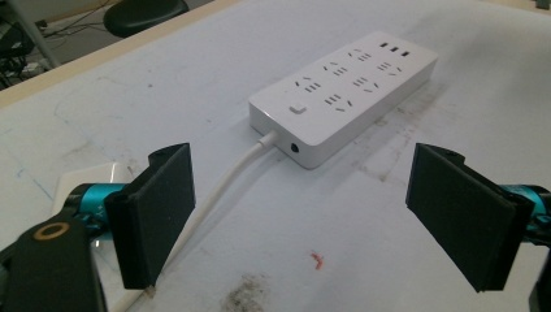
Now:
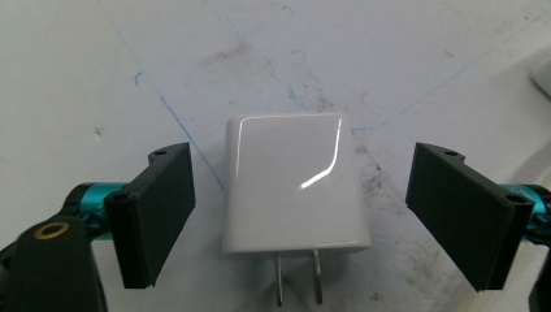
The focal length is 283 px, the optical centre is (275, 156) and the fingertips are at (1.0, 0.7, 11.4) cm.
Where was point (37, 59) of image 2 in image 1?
out of view
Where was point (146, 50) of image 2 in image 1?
[27, 157]
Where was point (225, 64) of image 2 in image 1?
[76, 154]
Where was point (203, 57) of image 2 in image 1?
[63, 154]
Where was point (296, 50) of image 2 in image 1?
[120, 138]
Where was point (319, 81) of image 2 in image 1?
[130, 151]
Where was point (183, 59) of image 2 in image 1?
[51, 157]
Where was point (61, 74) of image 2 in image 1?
out of view
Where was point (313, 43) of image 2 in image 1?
[131, 132]
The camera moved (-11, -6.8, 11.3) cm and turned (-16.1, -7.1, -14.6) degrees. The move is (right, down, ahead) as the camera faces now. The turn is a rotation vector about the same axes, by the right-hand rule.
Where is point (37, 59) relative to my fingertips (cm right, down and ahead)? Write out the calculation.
In image 1: out of view, so can't triangulate
Estimated depth ~ 14.8 cm
Right of the camera ~ -12.6 cm
Down from the camera ~ -5.1 cm
From the fingertips = (right, down, depth) - fingertips = (-12.6, -5.1, 14.8) - (1.0, 0.7, 11.4) = (-13.6, -5.8, 3.4) cm
Between the fingers? no
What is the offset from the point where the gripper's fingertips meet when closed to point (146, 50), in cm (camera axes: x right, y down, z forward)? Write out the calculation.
In image 1: (27, 157)
Lens distortion: small
With the camera's turn undone = (27, 157) rotated by (16.1, 7.1, 14.6) degrees = (86, 22)
Disparity in x = 86 - 146 = -60 px
Pixels from centre = 86 - 275 = -189 px
Depth = (focal length * move right - pixels from centre * move ahead) / disparity = (283 * (-11) - (-189) * 11.3) / (-60) = (-3113 - (-2135.7)) / (-60) = -977.3 / (-60) = 16.3 cm
Right of the camera = (x - centre x) * depth / focal length = (146 - 275) * 16.3 / 283 = -7.4 cm
Down from the camera = (y - centre y) * depth / focal length = (50 - 156) * 16.3 / 283 = -6.1 cm
From the fingertips = (right, down, depth) - fingertips = (-7.4, -6.1, 16.3) - (1.0, 0.7, 11.4) = (-8.4, -6.8, 4.9) cm
Between the fingers? no
